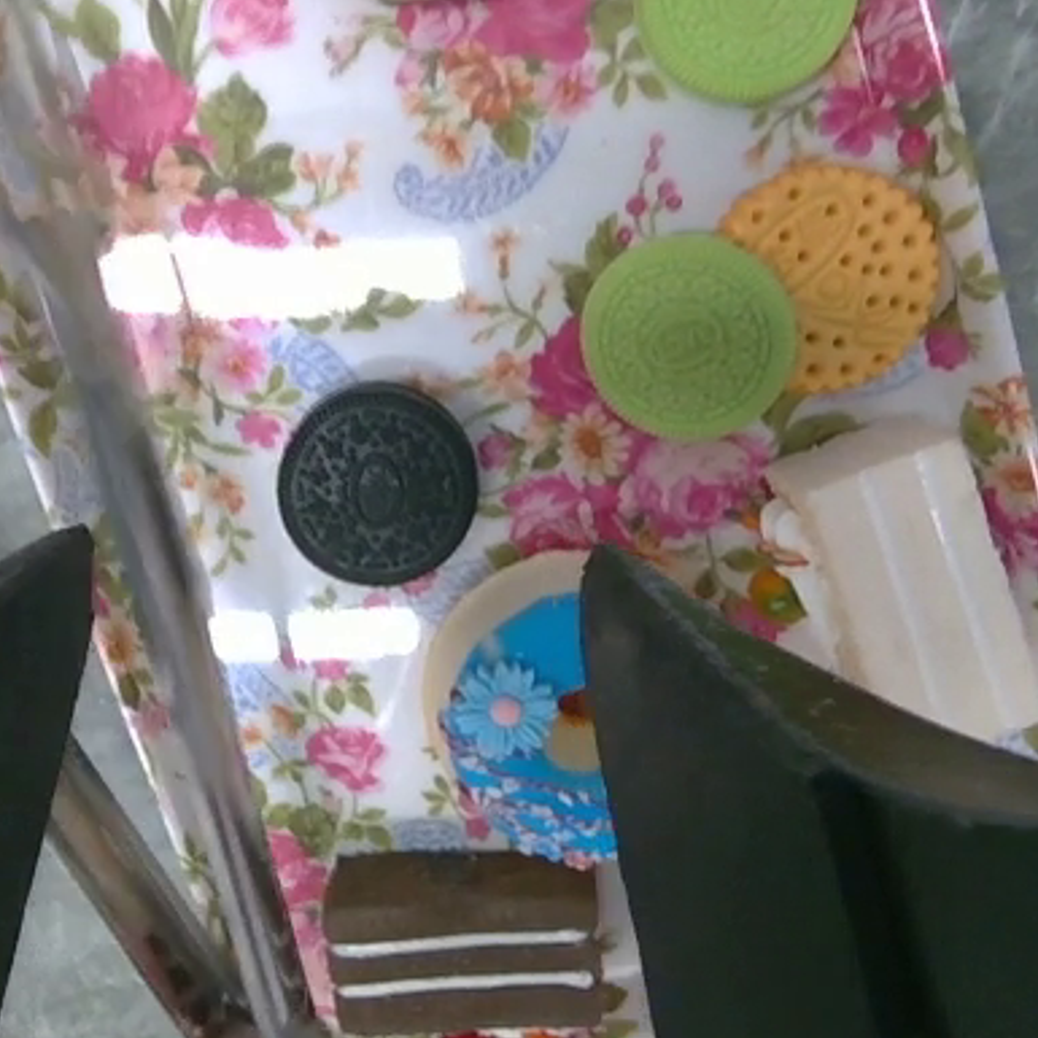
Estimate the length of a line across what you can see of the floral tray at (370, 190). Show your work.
True span: about 18.7 cm
Edges: (163, 448), (981, 200)
Span in pixels = sqrt((981 - 163)^2 + (448 - 200)^2) = 855 px
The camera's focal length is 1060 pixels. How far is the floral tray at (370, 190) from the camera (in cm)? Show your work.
Distance = focal length * true span / span in pixels = 1060 * 18.7 / 855 = 23.2 cm
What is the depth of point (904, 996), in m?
0.06
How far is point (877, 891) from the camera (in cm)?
6.1
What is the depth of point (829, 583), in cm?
21.7
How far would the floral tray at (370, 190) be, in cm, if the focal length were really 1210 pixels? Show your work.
Distance = focal length * true span / span in pixels = 1210 * 18.7 / 855 = 26.5 cm
